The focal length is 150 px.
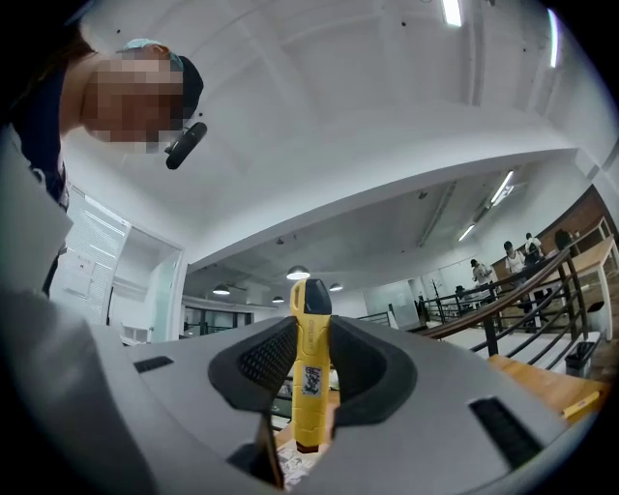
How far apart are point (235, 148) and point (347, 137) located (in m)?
1.782

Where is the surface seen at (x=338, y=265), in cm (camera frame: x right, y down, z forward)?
(122.4, 86.7, 650.7)

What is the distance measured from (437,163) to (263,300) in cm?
625.0

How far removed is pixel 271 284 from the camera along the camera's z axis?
21.920ft

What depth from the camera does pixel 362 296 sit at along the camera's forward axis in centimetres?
644.9

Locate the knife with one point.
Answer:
[310,378]

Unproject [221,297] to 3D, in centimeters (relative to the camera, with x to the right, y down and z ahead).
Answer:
(-336.8, 191.9, 483.9)

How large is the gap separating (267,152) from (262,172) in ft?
1.361

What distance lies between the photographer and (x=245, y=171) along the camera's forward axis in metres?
2.398

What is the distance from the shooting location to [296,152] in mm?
1979

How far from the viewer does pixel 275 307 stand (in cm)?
707.6

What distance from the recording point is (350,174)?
134.0cm

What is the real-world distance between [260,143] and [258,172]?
48.6 cm

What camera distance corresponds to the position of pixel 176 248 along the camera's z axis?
188.7cm

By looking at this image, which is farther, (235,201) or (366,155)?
(235,201)

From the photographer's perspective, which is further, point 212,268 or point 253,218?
point 212,268

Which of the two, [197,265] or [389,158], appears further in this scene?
[197,265]

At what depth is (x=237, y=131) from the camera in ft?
5.849
